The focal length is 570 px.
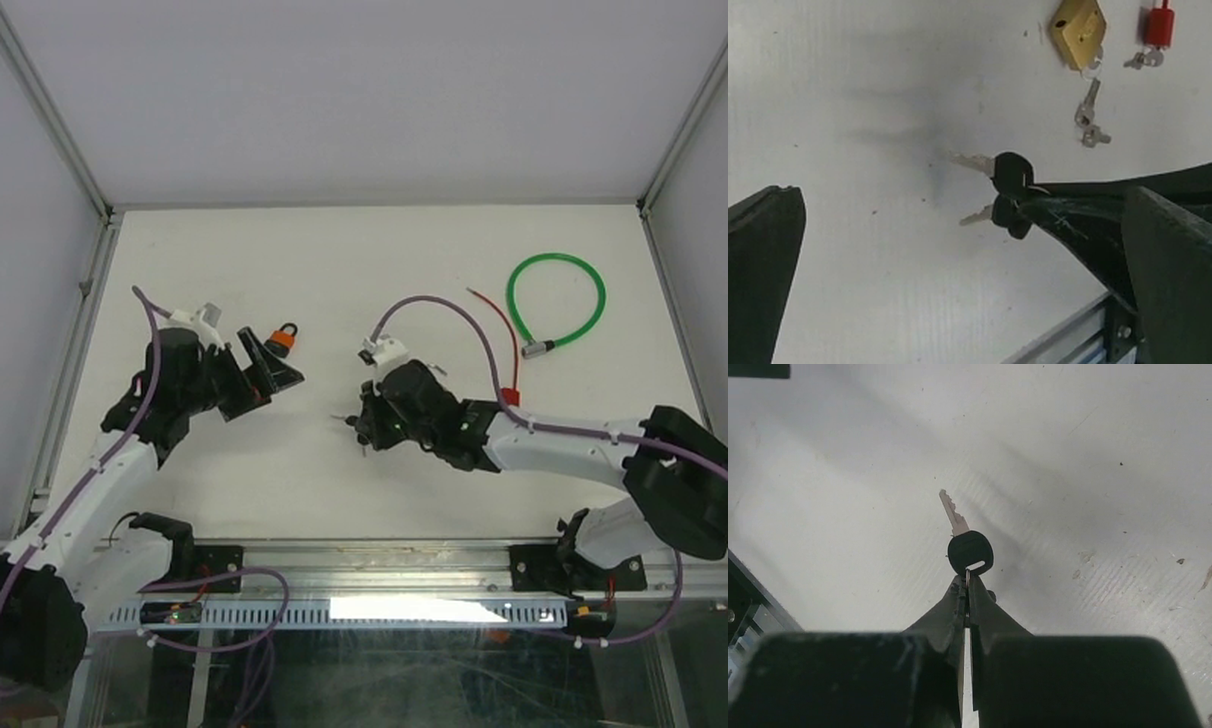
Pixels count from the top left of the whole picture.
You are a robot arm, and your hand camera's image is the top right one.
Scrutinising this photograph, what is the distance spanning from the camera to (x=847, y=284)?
294 mm

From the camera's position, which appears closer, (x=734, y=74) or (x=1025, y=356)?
(x=734, y=74)

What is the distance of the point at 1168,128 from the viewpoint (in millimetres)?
555

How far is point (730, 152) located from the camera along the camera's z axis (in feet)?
0.756

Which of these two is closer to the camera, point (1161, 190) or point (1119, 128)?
point (1161, 190)

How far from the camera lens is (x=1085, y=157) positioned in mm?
448

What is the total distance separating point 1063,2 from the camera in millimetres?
381

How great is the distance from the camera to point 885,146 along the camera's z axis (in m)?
0.292

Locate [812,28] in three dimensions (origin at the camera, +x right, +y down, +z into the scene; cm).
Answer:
(-7.0, -6.8, 24.5)

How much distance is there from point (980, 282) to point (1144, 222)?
25.7cm

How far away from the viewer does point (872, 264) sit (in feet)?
0.998

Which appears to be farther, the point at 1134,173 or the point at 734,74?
the point at 1134,173

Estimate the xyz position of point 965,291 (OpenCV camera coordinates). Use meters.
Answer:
(-0.003, 0.069, 0.369)

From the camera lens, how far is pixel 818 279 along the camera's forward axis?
0.279 metres

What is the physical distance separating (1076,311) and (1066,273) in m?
0.046

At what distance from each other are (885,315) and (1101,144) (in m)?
0.233

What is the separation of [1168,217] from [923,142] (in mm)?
208
